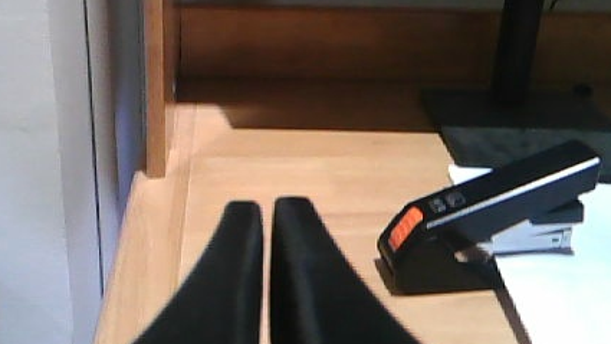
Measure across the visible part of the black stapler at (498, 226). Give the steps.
Actual size ≈ 13.8 cm
Edge pixels: (388, 269), (589, 191)
Size in the image = √((589 − 388)² + (269 − 191)²) = 216 px
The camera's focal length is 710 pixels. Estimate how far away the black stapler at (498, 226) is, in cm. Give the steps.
Distance = focal length × actual size ÷ size in the image = 710 × 13.8 ÷ 216 = 45.4 cm
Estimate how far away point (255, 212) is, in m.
0.114
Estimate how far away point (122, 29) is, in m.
0.691
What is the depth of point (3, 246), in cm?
57.7
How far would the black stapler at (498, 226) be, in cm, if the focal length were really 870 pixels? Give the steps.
Distance = focal length × actual size ÷ size in the image = 870 × 13.8 ÷ 216 = 55.6 cm
